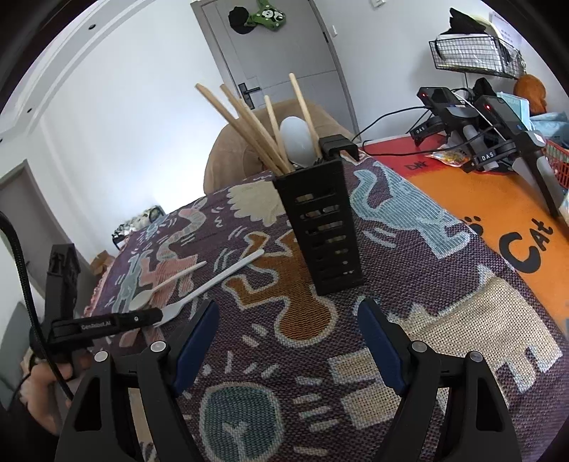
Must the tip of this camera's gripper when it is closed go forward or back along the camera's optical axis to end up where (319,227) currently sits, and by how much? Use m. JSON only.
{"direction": "forward", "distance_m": 0.026}

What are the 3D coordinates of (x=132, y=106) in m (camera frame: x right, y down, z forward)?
(-1.284, -1.136, 1.185)

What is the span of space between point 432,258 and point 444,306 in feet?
0.186

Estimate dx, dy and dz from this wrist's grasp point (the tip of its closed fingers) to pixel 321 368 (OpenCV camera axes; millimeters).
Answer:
(24, 57, 17)

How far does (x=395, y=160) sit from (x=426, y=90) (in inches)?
7.02

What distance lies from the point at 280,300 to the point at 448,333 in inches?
6.26

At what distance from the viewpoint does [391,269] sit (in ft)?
0.639

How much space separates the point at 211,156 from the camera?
0.728 meters

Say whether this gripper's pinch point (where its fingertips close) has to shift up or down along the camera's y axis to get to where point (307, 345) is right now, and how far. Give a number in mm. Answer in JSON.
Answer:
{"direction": "down", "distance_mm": 46}

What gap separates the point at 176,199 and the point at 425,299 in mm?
2035

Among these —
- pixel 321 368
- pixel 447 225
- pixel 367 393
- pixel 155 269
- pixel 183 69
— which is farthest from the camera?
pixel 183 69

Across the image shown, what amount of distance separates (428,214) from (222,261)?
27.9cm

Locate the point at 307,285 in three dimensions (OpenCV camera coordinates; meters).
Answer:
(0.020, 0.041, 0.218)

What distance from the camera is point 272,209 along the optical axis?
1.193ft

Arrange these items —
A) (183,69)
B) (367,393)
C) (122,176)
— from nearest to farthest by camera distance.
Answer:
(367,393)
(183,69)
(122,176)

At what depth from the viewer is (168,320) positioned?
23.8 centimetres

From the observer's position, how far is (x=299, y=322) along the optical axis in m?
0.187

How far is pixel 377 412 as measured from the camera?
0.345 ft

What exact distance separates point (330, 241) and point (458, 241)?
0.145 metres

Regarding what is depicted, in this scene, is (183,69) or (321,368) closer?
(321,368)

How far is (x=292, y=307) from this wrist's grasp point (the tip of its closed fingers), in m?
0.077

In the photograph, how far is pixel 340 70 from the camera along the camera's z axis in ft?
4.105

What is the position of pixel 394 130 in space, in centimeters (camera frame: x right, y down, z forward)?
(61.1, -65.7, 103.1)

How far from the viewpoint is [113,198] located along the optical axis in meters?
1.633

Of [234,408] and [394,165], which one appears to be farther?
[394,165]

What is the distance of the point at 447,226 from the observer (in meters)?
0.197

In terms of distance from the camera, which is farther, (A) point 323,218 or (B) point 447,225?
(B) point 447,225
